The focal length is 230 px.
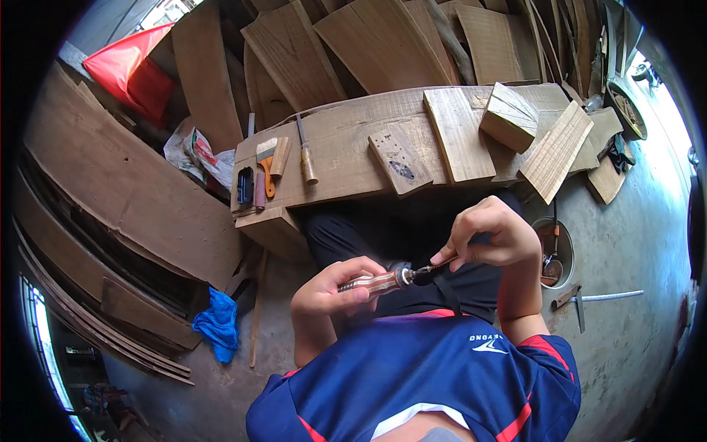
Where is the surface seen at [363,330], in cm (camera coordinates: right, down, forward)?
(0.9, 14.6, 30.0)

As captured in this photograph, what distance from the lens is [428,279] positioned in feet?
1.85

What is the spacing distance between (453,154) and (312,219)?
39.9 centimetres

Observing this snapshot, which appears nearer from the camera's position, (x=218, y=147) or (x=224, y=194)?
(x=218, y=147)

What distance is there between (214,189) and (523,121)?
116.7 centimetres

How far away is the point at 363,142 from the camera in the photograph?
568mm

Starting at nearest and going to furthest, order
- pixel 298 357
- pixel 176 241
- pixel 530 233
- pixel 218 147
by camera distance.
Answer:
pixel 530 233 → pixel 298 357 → pixel 176 241 → pixel 218 147

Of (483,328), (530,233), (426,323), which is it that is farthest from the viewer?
(426,323)

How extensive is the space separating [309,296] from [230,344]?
2.749 feet

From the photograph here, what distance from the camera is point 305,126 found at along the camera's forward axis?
24.15 inches

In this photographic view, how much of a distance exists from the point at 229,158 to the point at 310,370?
86.4cm

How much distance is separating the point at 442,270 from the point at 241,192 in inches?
23.90

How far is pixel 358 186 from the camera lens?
555 mm

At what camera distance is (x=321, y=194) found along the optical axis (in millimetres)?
575

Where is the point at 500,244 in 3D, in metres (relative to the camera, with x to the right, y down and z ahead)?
(0.151, 0.017, 0.205)

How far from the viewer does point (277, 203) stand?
1.953ft

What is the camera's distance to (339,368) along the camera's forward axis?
235 mm

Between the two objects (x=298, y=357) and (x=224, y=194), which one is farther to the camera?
(x=224, y=194)

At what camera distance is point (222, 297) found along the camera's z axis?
804mm

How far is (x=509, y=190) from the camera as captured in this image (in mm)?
581

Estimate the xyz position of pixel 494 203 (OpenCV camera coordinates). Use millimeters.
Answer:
(140, -25, 201)

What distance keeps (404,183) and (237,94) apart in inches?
29.95
